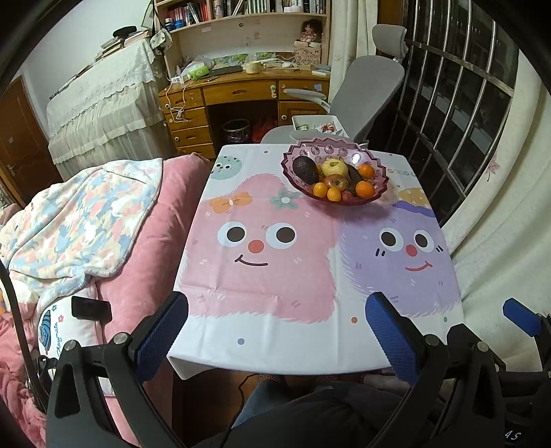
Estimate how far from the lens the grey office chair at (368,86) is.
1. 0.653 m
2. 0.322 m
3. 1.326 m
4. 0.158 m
1
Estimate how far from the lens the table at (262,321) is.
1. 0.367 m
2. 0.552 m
1
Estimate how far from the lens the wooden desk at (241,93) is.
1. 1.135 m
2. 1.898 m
1
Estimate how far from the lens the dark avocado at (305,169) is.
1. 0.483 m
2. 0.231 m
1
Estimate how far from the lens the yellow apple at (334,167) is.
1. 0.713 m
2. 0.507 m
2
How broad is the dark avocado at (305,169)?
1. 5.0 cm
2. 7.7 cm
2
